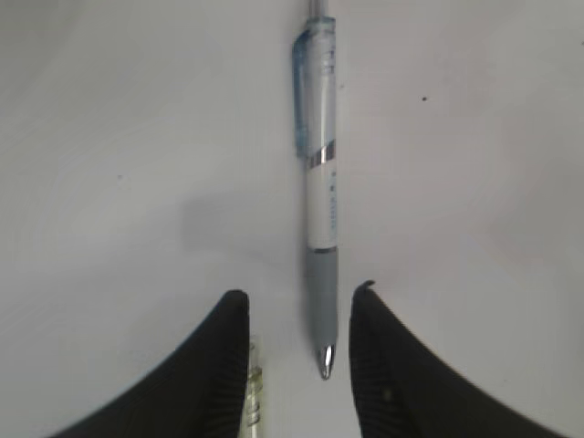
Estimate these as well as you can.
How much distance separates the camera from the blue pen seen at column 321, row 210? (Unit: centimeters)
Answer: About 17.1 cm
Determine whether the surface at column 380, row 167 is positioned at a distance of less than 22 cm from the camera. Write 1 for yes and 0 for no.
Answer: 1
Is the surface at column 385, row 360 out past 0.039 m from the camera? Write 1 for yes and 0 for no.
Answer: 1
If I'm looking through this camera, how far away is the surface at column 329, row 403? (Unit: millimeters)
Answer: About 190 mm
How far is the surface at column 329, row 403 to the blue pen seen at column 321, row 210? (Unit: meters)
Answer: About 0.084 m
